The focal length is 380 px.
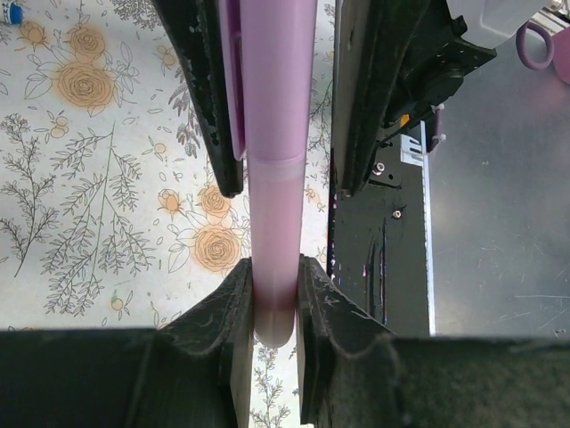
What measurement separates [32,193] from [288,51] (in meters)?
0.276

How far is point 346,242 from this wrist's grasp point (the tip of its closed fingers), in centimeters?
24.2

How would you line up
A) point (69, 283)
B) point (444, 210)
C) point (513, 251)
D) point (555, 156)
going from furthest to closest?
1. point (555, 156)
2. point (513, 251)
3. point (444, 210)
4. point (69, 283)

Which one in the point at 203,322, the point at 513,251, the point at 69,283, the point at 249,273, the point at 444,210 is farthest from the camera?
the point at 513,251

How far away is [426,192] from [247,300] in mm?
393

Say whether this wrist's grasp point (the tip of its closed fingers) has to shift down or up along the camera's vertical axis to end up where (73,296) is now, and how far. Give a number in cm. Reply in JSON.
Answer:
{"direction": "down", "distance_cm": 3.9}

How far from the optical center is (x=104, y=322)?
10.87 inches

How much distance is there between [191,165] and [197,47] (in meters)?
0.266

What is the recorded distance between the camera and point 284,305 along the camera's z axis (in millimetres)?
120

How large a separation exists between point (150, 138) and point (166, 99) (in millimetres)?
42

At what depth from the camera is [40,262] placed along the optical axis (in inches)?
10.58

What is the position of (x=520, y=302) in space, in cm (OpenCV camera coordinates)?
(29.3, 11.0, 47.0)

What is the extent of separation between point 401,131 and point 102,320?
361 millimetres

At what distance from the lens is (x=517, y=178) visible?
532 mm

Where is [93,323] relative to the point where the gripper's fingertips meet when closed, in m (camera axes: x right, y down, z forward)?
(-0.136, 0.058, 0.124)

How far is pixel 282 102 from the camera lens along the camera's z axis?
8.0cm

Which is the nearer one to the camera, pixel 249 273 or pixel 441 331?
pixel 249 273

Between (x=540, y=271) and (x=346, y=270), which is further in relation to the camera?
(x=540, y=271)

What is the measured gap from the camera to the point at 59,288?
0.884ft

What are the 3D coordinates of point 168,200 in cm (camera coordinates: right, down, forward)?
(-9.7, -1.1, 32.0)

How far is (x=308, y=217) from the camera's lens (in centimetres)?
37.3

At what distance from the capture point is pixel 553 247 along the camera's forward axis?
1.733 ft

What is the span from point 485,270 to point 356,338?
0.449 meters

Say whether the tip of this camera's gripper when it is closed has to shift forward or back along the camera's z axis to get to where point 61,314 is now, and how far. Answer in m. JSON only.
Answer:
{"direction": "forward", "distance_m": 0.117}

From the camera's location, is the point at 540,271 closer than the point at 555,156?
Yes

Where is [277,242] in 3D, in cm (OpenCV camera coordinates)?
(-0.2, 0.8, 10.4)

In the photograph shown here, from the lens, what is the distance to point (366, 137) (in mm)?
94
